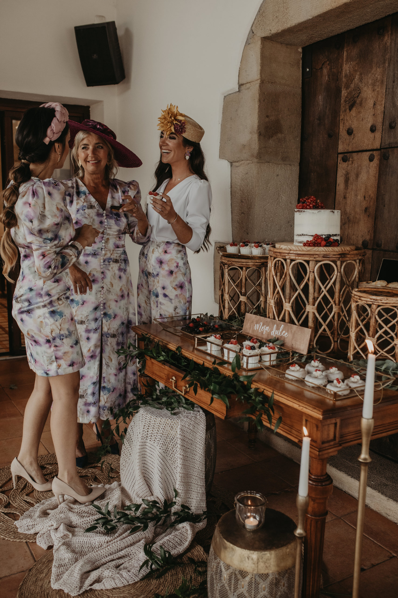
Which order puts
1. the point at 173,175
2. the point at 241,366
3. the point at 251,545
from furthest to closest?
the point at 173,175, the point at 241,366, the point at 251,545

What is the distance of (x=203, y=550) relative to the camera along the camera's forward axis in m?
1.74

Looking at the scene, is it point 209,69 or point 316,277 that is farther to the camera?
point 209,69

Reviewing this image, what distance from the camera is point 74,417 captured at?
212 centimetres

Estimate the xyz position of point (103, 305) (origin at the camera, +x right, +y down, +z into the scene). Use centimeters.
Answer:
(-47, 3, 243)

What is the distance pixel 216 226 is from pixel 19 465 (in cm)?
179

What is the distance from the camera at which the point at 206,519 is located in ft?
6.21

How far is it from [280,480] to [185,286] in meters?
1.04

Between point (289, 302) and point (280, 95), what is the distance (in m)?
1.30

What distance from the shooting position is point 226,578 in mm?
1245

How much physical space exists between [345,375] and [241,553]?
64cm

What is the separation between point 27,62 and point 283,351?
3.36 meters

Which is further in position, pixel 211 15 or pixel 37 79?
pixel 37 79

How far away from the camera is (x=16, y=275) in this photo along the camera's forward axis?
4.31 meters

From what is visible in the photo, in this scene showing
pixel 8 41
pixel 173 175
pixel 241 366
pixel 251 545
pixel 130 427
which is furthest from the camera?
pixel 8 41

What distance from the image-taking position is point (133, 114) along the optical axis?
408 cm

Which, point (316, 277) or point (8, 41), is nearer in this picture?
point (316, 277)

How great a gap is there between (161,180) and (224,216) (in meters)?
0.53

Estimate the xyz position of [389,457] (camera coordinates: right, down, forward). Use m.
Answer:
(0.85, 0.70, 2.17)

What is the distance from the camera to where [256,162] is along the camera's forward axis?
2678 millimetres

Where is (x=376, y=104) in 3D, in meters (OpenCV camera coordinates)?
(0.83, -0.90, 2.27)

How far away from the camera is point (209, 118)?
10.1ft

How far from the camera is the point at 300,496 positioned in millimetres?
1007
